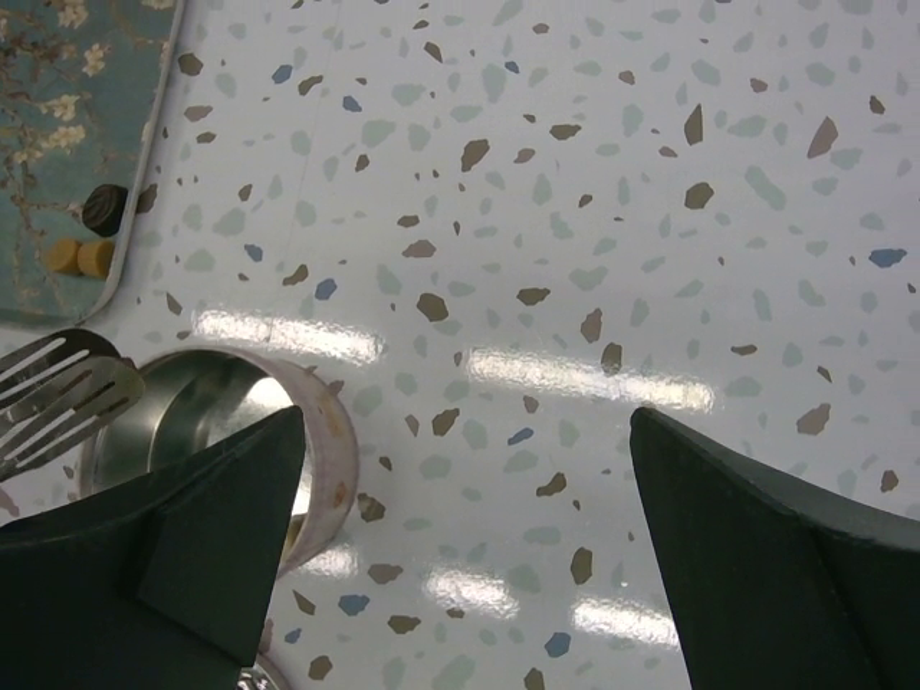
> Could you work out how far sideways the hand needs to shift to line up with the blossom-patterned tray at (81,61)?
Left by 27.9 centimetres
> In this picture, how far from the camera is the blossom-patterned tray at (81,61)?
Around 40.0 centimetres
